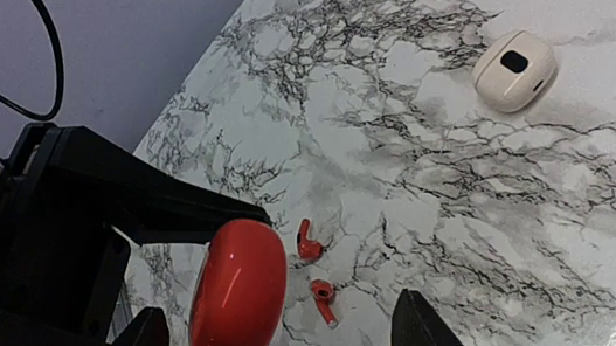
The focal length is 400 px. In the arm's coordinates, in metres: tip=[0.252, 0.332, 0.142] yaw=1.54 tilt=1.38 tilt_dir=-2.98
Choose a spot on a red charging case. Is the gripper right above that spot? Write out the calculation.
Red charging case: at (240, 293)
Going straight down, the gripper lands at: (264, 326)
Offset right in the image ~ -0.001 m
Offset up in the image ~ 0.007 m
Image right, in the arm's axes = (cos(yaw), sin(yaw)) = (cos(1.54), sin(1.54)) = (0.031, 1.000)
Image up, in the arm's axes = (-sin(yaw), cos(yaw)) = (-1.000, 0.031)
Move = offset right * image right + offset up * image up = -0.001 * (0.031, 1.000) + 0.007 * (-1.000, 0.031) = (-0.007, -0.001) m
Target = tip + move = (0.252, 0.332) + (-0.007, -0.001) = (0.245, 0.331) m
Length of the move = sqrt((-0.007)**2 + (-0.001)**2) = 0.007 m
Lined up (within 0.02 m)? 0.007 < 0.02, so yes
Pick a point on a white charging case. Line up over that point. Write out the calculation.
White charging case: at (516, 69)
Going straight down, the gripper lands at: (264, 326)
Offset right in the image ~ 0.101 m
Offset up in the image ~ 0.132 m
Image right, in the arm's axes = (cos(yaw), sin(yaw)) = (cos(1.54), sin(1.54)) = (0.031, 1.000)
Image up, in the arm's axes = (-sin(yaw), cos(yaw)) = (-1.000, 0.031)
Move = offset right * image right + offset up * image up = 0.101 * (0.031, 1.000) + 0.132 * (-1.000, 0.031) = (-0.129, 0.105) m
Target = tip + move = (0.252, 0.332) + (-0.129, 0.105) = (0.123, 0.437) m
Length of the move = sqrt((-0.129)**2 + 0.105**2) = 0.166 m
Lined up before moving (within 0.02 m)? 0.166 >= 0.02, so no
